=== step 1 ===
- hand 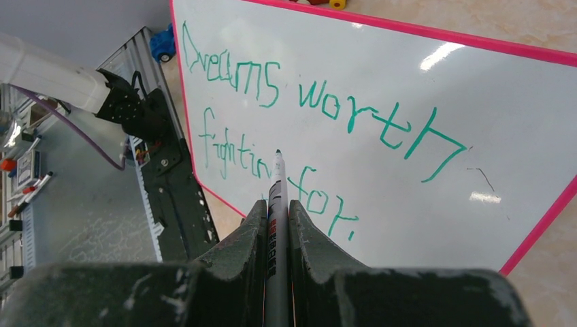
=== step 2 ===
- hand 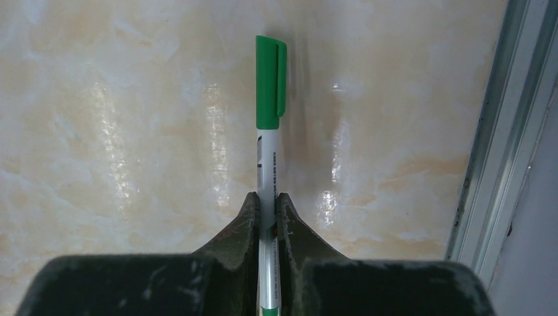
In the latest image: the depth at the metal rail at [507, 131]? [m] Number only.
0.141
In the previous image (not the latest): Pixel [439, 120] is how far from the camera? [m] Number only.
0.211
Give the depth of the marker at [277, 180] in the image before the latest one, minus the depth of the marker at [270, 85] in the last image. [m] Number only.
0.035
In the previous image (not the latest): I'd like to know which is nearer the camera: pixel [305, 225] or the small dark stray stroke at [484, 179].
pixel [305, 225]
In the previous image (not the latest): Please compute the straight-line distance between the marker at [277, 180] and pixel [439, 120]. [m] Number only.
0.132
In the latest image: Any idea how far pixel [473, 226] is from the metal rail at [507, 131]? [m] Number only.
0.055
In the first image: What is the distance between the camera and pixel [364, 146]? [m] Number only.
0.262
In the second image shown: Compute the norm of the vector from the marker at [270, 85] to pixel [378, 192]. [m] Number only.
0.083
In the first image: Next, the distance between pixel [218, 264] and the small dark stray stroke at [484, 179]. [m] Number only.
0.208
